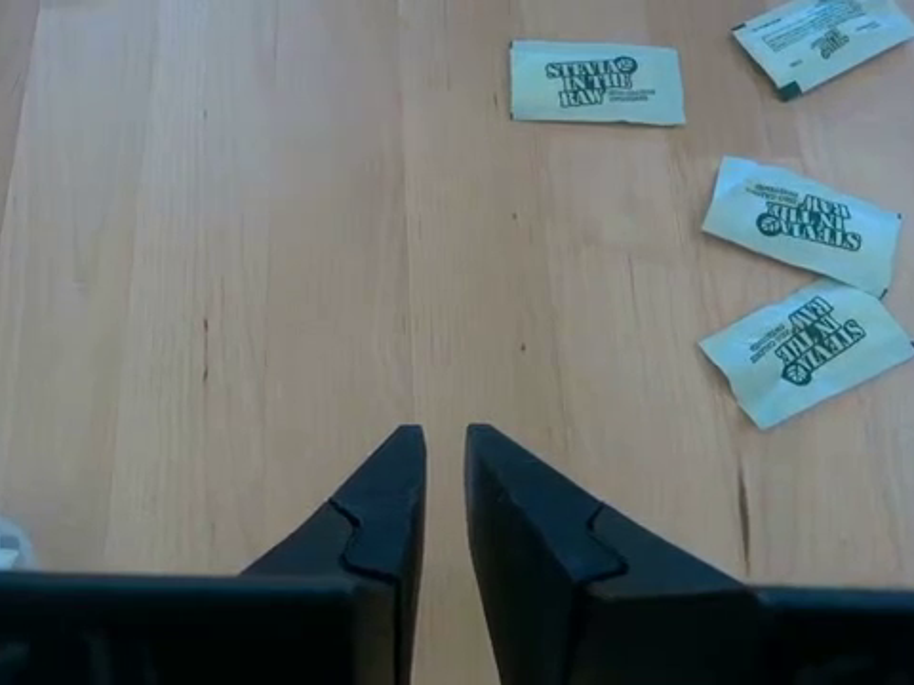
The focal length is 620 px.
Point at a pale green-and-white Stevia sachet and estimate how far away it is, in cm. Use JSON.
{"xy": [777, 212], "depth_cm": 21.0}
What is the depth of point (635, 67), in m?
0.23
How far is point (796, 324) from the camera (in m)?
0.20
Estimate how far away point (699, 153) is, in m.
0.22
